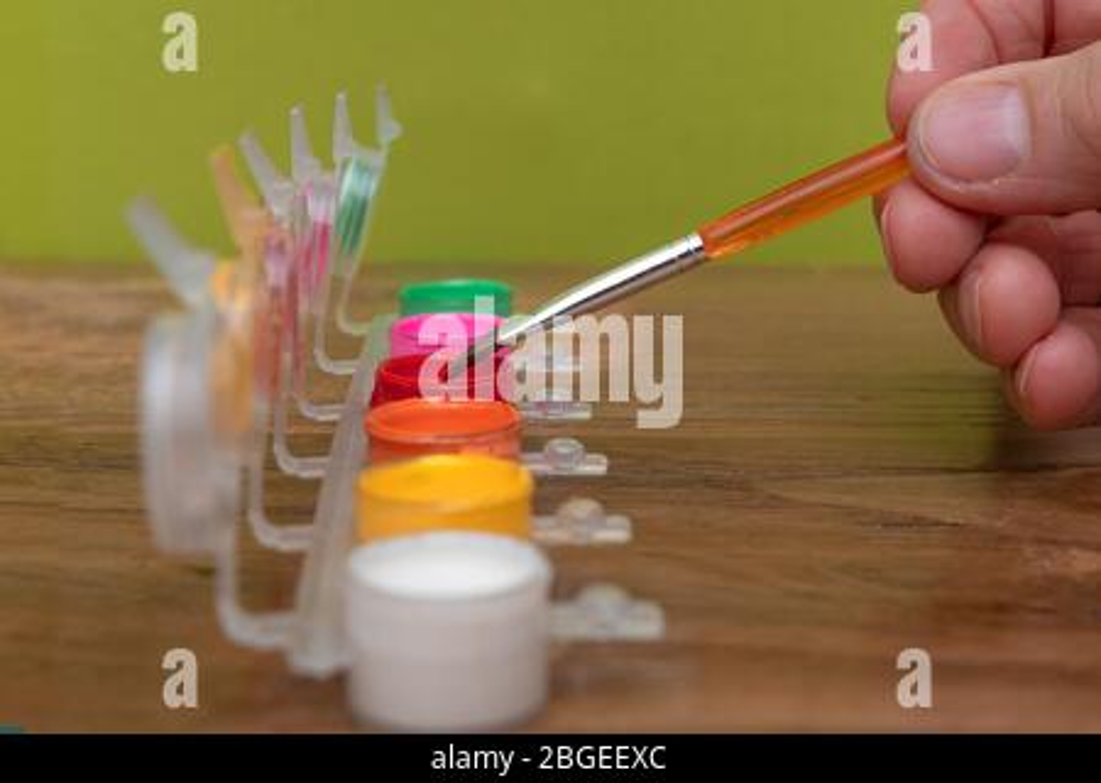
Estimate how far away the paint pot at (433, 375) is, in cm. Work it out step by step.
Edges: (374, 382), (499, 375)
Real size ≈ 2.4 cm
Apparent size = sqrt((499 - 374)^2 + (382 - 375)^2) = 125 px
Focal length ≈ 2330 px
Distance from the camera = focal length * real size / apparent size = 2330 * 2.4 / 125 = 44.7 cm
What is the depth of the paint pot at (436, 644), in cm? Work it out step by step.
Edges: (345, 631), (547, 631)
Real size ≈ 2.8 cm
Apparent size = 547 - 345 = 202 px
Distance from the camera = focal length * real size / apparent size = 2330 * 2.8 / 202 = 32.3 cm
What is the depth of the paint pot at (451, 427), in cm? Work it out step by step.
Edges: (366, 432), (519, 426)
Real size ≈ 2.7 cm
Apparent size = sqrt((519 - 366)^2 + (432 - 426)^2) = 153 px
Distance from the camera = focal length * real size / apparent size = 2330 * 2.7 / 153 = 41.1 cm
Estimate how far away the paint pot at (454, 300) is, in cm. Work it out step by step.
Edges: (397, 296), (511, 298)
Real size ≈ 2.5 cm
Apparent size = sqrt((511 - 397)^2 + (298 - 296)^2) = 114 px
Distance from the camera = focal length * real size / apparent size = 2330 * 2.5 / 114 = 51.1 cm
